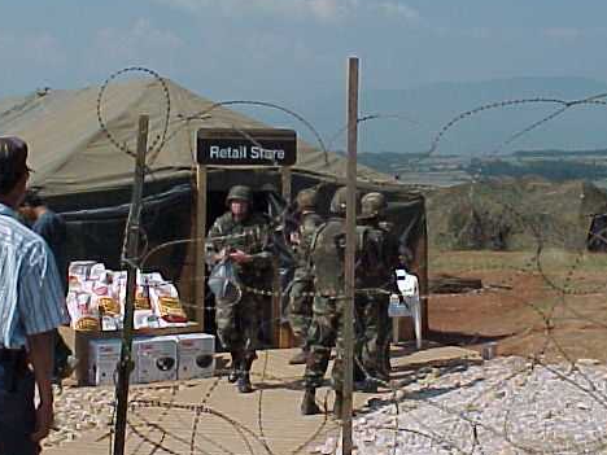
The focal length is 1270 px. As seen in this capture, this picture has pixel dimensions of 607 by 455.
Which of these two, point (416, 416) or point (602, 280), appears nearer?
point (416, 416)

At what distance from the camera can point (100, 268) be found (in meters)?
11.2

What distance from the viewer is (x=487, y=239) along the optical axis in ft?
81.6

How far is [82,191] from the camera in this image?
39.3ft

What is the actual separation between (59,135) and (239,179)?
9.35 feet

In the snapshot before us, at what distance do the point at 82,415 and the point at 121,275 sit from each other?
255 centimetres

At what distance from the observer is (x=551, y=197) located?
24.5 metres

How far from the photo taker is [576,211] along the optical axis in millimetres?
23926

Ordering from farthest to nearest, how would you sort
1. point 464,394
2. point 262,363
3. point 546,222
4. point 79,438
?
point 546,222 → point 262,363 → point 464,394 → point 79,438

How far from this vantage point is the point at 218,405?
358 inches

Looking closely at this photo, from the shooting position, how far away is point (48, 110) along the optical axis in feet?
54.4

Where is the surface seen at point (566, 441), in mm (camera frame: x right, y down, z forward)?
(1531, 1247, 7420)

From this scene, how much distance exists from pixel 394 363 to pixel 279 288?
1.30 meters

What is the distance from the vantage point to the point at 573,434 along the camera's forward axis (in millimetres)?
7596

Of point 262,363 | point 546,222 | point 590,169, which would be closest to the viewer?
point 590,169

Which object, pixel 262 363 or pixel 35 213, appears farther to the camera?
pixel 262 363

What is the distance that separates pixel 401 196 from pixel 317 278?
4.97 meters

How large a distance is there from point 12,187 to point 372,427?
442 centimetres

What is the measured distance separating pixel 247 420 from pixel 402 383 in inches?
74.6

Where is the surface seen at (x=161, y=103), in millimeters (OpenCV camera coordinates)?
(-1583, -1388, 14116)

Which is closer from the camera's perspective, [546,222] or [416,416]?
[416,416]

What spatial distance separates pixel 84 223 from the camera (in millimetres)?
11900

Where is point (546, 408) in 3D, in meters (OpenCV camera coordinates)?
(1.61, 1.21, 8.45)
